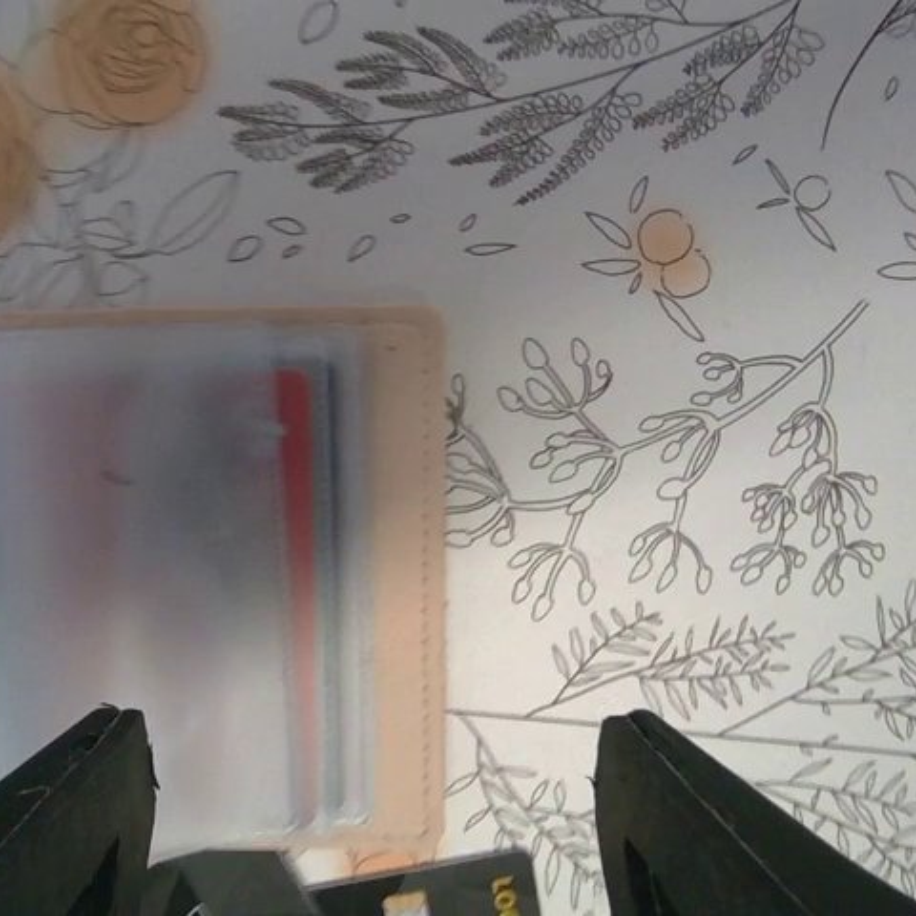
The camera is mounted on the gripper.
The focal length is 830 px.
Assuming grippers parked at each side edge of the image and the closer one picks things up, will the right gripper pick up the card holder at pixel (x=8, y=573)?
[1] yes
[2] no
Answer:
2
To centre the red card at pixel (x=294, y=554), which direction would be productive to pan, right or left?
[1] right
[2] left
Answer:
2
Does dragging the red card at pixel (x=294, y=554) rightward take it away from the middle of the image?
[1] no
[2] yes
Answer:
1
